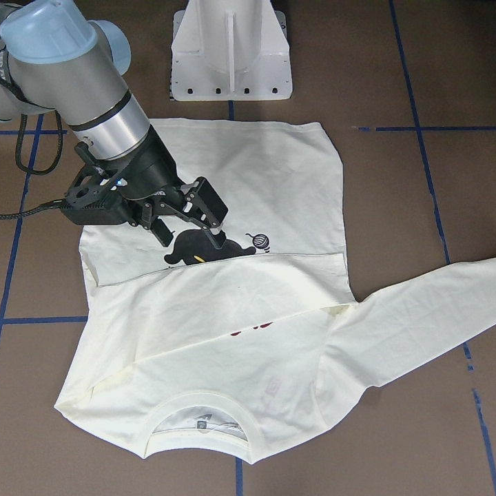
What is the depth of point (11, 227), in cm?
88.3
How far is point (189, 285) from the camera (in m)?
0.848
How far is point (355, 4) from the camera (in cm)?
118.6
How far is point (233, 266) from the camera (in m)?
0.864
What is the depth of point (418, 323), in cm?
84.2
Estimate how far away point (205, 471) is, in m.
0.728
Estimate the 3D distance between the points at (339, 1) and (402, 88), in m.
0.307
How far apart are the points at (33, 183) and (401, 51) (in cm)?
86.5
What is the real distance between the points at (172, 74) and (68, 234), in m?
0.427
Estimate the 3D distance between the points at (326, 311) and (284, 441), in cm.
22.8
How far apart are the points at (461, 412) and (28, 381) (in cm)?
71.0
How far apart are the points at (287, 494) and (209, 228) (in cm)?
43.0
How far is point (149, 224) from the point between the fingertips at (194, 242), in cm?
6.4
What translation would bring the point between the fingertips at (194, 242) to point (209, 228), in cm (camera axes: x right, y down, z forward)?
2.8, -1.6, -6.1
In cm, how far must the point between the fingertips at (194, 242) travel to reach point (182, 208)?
7.9
